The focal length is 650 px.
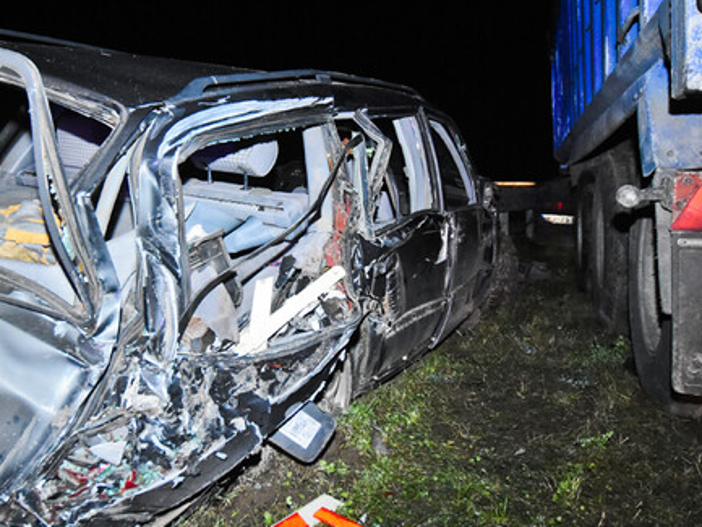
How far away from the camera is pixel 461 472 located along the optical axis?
3.10m

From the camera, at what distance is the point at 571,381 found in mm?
4218

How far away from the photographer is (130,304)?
174 cm

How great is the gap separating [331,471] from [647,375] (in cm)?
188

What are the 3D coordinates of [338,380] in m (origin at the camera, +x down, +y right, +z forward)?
(0.52, -0.07, 2.95)

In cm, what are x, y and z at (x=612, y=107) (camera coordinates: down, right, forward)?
(-85, 140, 379)

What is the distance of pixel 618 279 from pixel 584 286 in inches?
54.0

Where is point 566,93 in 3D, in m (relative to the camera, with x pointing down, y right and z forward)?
(-1.46, 1.80, 5.87)

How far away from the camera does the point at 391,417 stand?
11.5 feet

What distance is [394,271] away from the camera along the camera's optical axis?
122 inches

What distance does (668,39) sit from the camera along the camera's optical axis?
2.55m

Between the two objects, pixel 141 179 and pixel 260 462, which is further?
pixel 260 462

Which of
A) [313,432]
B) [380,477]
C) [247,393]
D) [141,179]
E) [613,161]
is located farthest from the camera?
[613,161]

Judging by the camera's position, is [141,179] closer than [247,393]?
Yes

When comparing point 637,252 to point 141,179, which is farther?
point 637,252

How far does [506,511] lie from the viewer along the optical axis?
2.83 meters

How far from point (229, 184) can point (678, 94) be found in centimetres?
231

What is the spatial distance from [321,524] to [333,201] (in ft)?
4.30

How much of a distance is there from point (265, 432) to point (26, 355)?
0.88 metres

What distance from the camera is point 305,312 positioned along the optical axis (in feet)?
8.32

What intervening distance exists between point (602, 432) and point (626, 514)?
724 mm

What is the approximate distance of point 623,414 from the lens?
12.3 feet

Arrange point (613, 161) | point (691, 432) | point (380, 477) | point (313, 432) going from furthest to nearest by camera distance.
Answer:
point (613, 161), point (691, 432), point (380, 477), point (313, 432)
